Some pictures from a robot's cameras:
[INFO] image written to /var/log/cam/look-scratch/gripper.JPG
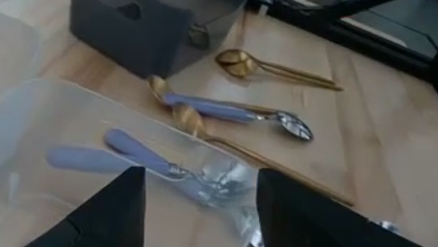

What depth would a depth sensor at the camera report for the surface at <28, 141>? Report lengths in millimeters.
Roughly 271 millimetres.
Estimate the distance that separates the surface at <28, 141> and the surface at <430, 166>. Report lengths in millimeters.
Roughly 418 millimetres.
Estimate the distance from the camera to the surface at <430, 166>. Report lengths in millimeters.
Roughly 483 millimetres.
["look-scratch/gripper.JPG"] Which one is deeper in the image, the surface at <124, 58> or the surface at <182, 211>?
The surface at <124, 58>.
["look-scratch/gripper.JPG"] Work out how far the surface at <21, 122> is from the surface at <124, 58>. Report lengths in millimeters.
Roughly 132 millimetres.
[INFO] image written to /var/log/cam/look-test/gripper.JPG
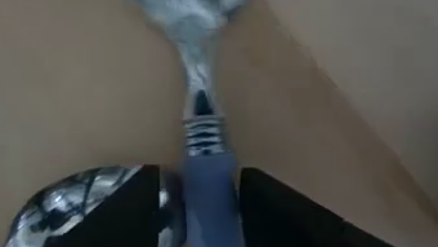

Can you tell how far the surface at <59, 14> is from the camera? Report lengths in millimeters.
Roughly 105 millimetres.
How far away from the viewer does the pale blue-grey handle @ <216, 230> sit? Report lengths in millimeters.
Roughly 101 millimetres.
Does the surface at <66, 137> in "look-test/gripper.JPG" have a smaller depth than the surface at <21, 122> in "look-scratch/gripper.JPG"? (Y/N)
Y.
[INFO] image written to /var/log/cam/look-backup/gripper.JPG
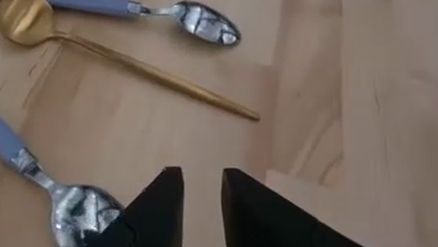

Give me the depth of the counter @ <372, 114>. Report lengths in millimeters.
Roughly 290 millimetres.
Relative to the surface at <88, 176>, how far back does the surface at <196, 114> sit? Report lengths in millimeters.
Roughly 42 millimetres.
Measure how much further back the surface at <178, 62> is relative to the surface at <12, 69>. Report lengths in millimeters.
Roughly 41 millimetres.
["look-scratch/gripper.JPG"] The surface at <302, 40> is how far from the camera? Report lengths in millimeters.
Roughly 650 millimetres.
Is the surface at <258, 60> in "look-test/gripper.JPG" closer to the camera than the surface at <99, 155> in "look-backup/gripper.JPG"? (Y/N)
Y.
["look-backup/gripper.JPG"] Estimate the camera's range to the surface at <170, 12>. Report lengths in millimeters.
Roughly 272 millimetres.
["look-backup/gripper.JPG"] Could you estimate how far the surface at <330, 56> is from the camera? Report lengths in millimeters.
Roughly 310 millimetres.
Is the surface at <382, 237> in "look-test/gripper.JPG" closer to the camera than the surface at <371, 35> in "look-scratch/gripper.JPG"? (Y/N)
Y.
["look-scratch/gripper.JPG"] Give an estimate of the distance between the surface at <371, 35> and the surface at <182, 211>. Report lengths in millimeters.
Roughly 562 millimetres.
